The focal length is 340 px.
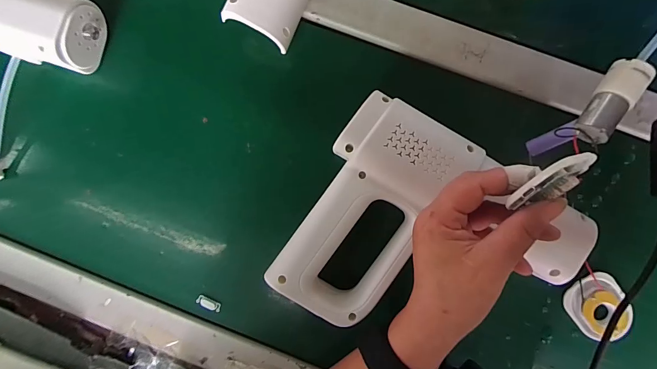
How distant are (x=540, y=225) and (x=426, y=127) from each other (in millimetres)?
103

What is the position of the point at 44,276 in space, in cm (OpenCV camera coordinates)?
(-27.9, 9.0, 33.6)

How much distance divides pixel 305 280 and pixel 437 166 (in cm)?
13.5

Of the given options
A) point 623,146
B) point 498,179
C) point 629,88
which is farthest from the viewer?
point 623,146

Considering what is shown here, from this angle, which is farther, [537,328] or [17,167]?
[17,167]

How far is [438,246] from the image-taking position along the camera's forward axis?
8.56 inches

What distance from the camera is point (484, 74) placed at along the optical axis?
31.6 centimetres

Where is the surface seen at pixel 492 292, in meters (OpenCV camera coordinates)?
(0.102, 0.068, 0.213)

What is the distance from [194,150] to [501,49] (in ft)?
1.067

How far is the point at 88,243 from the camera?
13.32 inches

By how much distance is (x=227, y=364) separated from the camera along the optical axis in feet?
1.052

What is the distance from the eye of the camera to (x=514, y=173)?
0.215m

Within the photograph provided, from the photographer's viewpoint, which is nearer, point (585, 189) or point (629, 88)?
point (629, 88)

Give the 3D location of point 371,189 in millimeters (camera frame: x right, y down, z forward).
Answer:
(35, 4, 277)

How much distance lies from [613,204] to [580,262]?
96 mm

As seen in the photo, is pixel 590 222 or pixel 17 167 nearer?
pixel 590 222

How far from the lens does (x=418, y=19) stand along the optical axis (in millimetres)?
317

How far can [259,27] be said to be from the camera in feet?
0.956

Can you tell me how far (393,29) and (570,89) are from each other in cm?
17.0

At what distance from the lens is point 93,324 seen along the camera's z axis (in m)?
0.335

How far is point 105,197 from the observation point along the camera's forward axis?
1.080 feet

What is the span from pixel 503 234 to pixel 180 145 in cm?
32.4

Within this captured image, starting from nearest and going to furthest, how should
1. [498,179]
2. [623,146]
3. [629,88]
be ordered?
[498,179] < [629,88] < [623,146]
